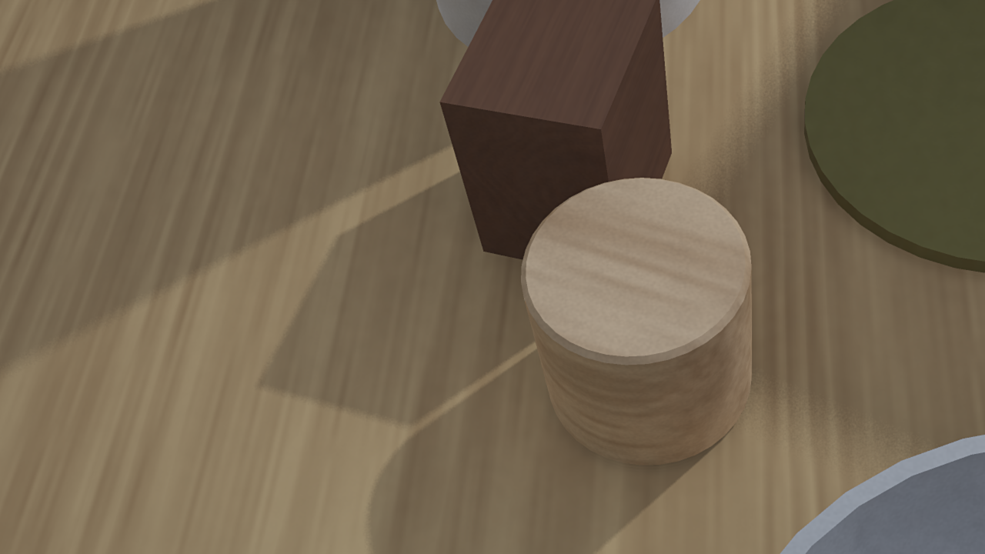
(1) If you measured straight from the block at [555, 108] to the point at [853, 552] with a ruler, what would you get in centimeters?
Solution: 9.9 cm.
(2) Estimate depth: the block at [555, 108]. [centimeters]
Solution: 24.4 cm.
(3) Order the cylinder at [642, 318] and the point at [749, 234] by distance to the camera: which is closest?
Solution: The cylinder at [642, 318].
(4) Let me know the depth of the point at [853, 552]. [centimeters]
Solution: 20.2 cm.
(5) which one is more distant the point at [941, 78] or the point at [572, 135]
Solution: The point at [941, 78].
